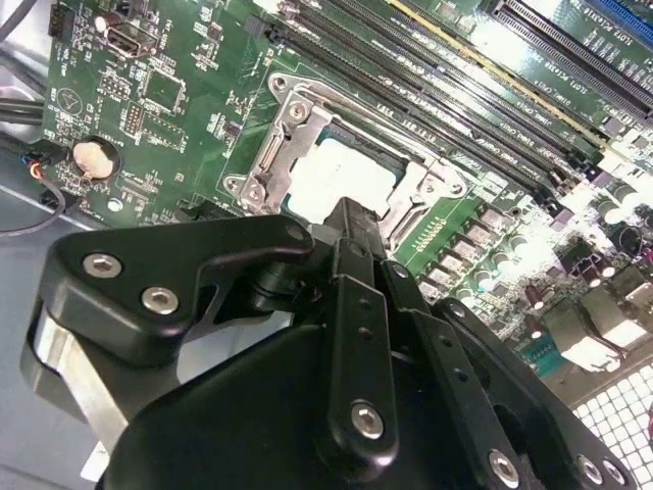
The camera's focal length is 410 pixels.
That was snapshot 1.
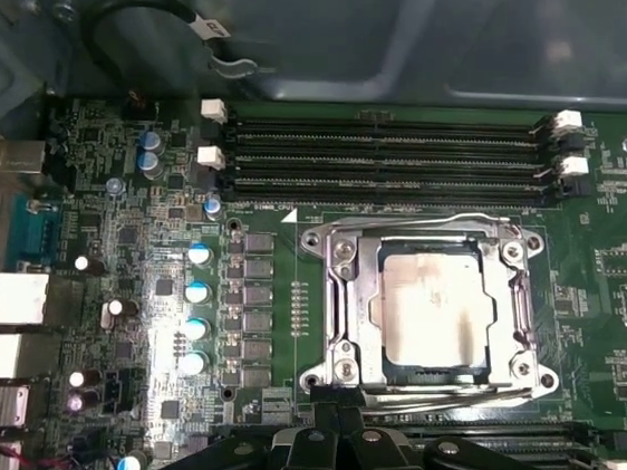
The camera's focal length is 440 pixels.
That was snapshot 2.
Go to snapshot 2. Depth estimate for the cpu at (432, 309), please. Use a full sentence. Relative to the camera, the cpu at (432, 309) sits at a depth of 17.4 cm.
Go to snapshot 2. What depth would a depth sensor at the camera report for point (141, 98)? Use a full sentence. Point (141, 98) lies at roughly 18.2 cm from the camera.
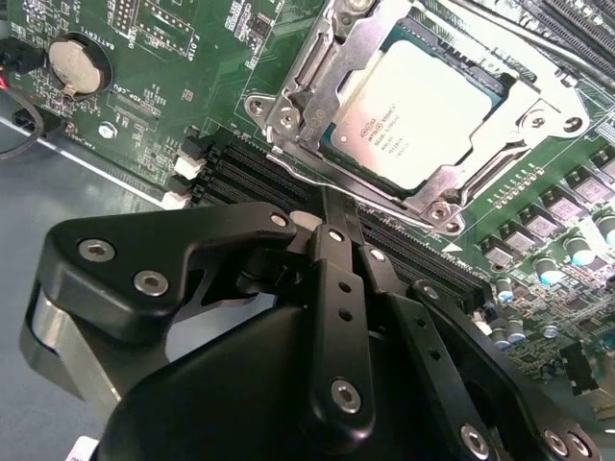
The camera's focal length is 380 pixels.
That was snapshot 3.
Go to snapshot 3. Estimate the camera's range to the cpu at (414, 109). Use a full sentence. The cpu at (414, 109) appears at a camera distance of 12.7 cm.
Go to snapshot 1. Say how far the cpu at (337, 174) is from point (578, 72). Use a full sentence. Measured in 3D, the distance from the cpu at (337, 174) to point (578, 72) is 10.5 cm.
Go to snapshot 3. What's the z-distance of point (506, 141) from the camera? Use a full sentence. The picture puts point (506, 141) at a depth of 13.3 cm.
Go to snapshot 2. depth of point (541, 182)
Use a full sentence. The estimated depth of point (541, 182) from the camera is 19.3 cm.
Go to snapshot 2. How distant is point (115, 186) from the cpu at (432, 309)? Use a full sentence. The cpu at (432, 309) and point (115, 186) sit about 13.9 cm from each other.
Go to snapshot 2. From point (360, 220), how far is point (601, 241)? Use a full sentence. The real-world distance between point (360, 220) and point (601, 241) is approximately 10.8 cm.
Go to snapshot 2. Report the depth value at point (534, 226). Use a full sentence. From where the picture was taken, point (534, 226) is about 19.3 cm away.
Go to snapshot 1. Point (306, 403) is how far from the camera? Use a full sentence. Along the camera's viewing axis, point (306, 403) is 6.9 cm out.
